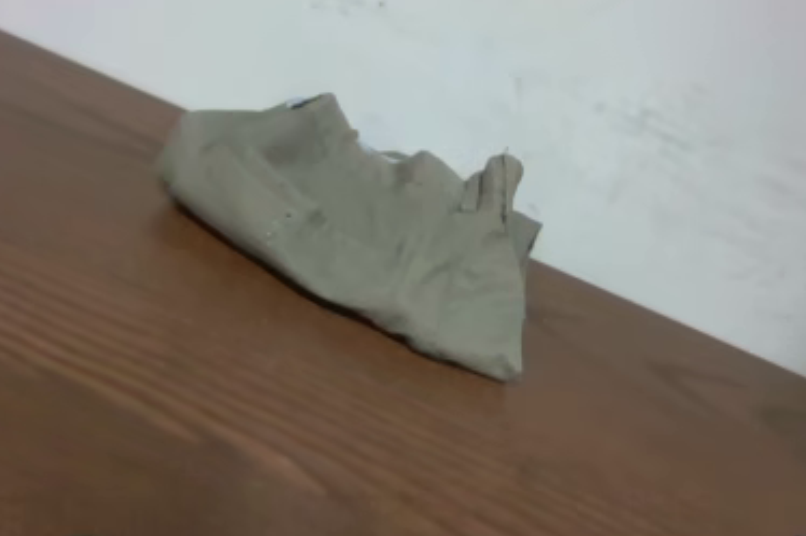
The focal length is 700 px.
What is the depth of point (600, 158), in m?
0.58
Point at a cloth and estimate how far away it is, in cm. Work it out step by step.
Pixel: (399, 237)
Opposite edges: (164, 153), (523, 274)
Span in the image = sqrt((523 - 164)^2 + (274 - 153)^2) = 379 px
Physical span: about 25.1 cm
Distance = focal length * physical span / span in the image = 700 * 25.1 / 379 = 46.4 cm
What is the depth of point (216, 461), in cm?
31.6
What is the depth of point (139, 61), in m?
0.60
